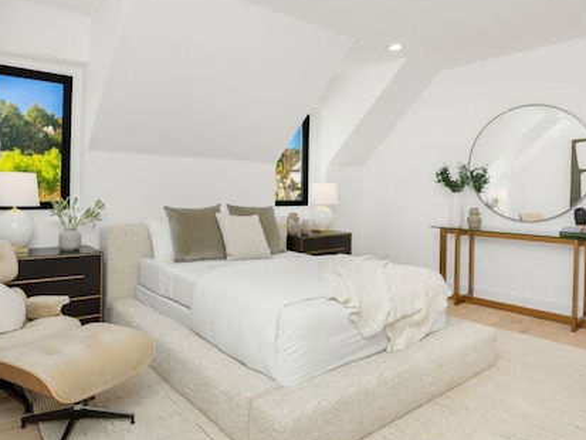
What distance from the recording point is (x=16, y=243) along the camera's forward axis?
3137mm

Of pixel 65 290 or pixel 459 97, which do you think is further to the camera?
pixel 459 97

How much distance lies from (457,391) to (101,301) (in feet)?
8.51

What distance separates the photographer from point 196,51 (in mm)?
3410

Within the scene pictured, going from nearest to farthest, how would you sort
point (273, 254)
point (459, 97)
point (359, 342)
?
point (359, 342) → point (273, 254) → point (459, 97)

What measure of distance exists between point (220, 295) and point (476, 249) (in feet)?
11.4

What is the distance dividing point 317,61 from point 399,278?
2.35 meters

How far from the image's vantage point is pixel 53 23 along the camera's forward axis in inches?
134

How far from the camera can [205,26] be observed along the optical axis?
10.7 feet

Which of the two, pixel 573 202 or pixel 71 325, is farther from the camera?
pixel 573 202

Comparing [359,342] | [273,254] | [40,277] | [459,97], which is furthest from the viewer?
[459,97]

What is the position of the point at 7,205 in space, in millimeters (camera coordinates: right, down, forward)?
(-2136, -112, 3131)

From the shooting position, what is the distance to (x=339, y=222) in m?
5.90

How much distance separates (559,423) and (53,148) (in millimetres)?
3976

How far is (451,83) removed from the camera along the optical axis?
5121 mm

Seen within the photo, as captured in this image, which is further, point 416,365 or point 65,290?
point 65,290

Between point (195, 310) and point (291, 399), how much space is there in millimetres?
1002

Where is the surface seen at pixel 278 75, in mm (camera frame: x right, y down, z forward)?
(-139, -1351, 4020)

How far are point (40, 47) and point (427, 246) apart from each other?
4560 millimetres

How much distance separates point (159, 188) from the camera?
416 cm

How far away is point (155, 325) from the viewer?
289 centimetres

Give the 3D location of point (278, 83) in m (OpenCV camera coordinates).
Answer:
(-0.14, -1.31, 4.09)

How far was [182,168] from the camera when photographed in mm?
4305
